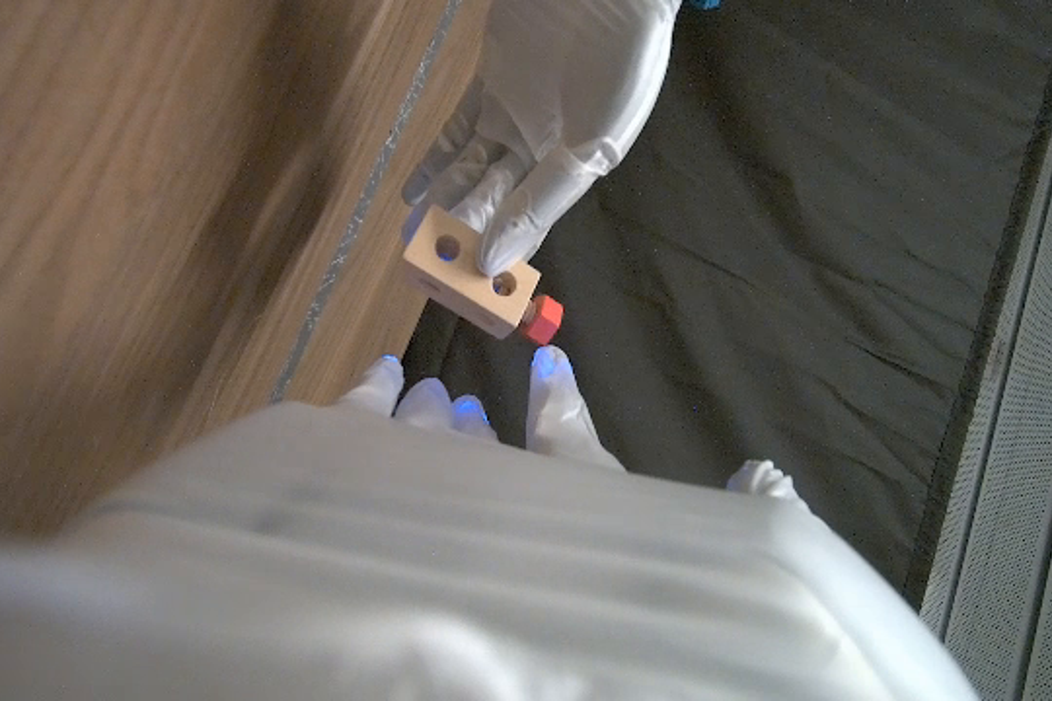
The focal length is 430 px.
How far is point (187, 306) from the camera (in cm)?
23.8
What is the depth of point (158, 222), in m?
0.205
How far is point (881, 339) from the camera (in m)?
0.666
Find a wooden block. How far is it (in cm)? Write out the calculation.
Pixel: (441, 252)
Opposite edges: (414, 239), (525, 311)
Size in the image = √((525 − 414)² + (311 − 239)²) = 132 px
Actual size ≈ 6.0 cm
Depth = focal length × actual size ÷ size in the image = 430 × 6.0 ÷ 132 = 19.5 cm
